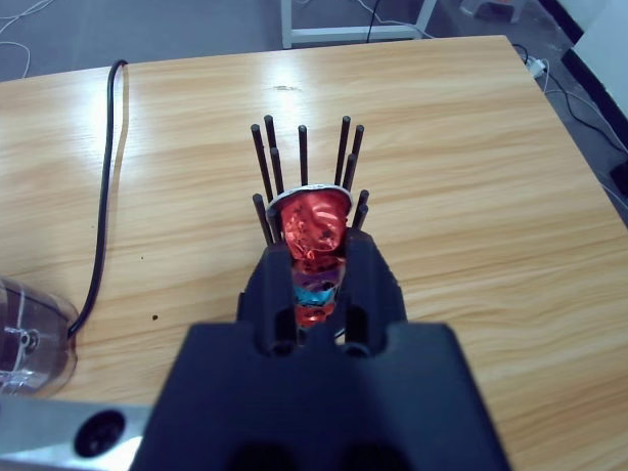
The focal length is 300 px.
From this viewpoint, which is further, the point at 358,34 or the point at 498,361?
the point at 358,34

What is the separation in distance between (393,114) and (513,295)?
0.270m

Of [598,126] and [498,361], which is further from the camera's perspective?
[598,126]

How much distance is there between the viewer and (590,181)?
15.37 inches

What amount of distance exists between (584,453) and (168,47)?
78.28 inches

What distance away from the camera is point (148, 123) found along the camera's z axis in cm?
38.6

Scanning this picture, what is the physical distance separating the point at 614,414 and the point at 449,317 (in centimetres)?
18.2

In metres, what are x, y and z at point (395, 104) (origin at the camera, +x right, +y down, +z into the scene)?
(0.111, -0.178, 0.425)

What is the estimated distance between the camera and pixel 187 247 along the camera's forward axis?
1.049 ft

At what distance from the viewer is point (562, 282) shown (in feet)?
1.074

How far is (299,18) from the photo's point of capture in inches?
68.48

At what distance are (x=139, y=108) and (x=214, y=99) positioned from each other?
0.093 metres

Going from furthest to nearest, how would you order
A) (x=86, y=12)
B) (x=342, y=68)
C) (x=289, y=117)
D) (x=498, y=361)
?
(x=86, y=12), (x=342, y=68), (x=289, y=117), (x=498, y=361)

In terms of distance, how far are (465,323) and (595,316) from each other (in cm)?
14.9

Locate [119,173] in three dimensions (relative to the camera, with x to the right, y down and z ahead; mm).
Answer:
(-222, -70, 353)

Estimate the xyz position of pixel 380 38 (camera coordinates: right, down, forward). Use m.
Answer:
(0.352, -1.032, 1.647)

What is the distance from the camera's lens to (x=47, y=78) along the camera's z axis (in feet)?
1.345

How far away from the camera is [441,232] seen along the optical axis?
345 mm

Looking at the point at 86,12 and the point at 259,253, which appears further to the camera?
the point at 86,12

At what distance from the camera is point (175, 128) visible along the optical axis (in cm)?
38.6

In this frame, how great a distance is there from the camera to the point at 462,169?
0.385 metres

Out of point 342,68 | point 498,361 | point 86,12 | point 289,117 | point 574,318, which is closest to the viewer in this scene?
point 498,361

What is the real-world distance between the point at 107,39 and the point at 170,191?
177.0cm
